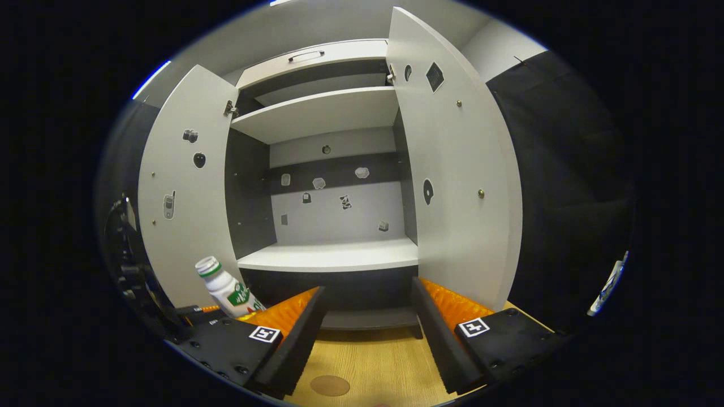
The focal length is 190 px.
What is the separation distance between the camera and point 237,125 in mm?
412

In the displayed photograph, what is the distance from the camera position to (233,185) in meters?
0.456

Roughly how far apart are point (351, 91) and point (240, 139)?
0.402 m

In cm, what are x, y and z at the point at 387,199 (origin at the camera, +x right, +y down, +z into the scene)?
(10.4, -3.8, 75.3)

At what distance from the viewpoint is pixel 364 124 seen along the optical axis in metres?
0.609

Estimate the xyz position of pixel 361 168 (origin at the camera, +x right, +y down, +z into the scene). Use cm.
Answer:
(-0.7, -18.6, 74.4)

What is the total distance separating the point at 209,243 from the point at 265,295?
1.152ft

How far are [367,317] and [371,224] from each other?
16.75 inches

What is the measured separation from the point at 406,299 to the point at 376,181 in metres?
0.541

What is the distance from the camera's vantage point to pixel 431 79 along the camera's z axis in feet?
0.566

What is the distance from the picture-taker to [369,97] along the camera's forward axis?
1.325 ft

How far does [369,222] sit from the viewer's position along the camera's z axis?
0.764m

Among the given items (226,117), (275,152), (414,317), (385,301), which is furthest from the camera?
(275,152)

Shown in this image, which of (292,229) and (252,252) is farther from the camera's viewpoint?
(292,229)

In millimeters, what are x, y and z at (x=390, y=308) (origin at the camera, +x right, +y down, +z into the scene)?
(95, 394, 532)

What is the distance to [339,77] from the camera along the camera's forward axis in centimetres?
45.9

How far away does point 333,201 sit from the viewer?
0.760 metres

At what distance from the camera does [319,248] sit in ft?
1.985

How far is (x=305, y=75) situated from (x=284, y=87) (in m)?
0.101

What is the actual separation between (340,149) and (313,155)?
0.125 m

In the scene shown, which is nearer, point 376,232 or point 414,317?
point 414,317

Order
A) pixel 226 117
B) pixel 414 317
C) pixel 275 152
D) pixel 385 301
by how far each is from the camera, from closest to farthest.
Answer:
pixel 226 117 < pixel 414 317 < pixel 385 301 < pixel 275 152

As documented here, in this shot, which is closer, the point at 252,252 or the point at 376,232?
the point at 252,252
